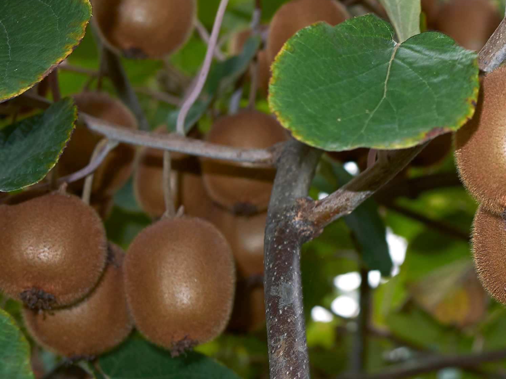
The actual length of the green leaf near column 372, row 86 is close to 8 cm.
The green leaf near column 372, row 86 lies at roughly 46 cm from the camera.
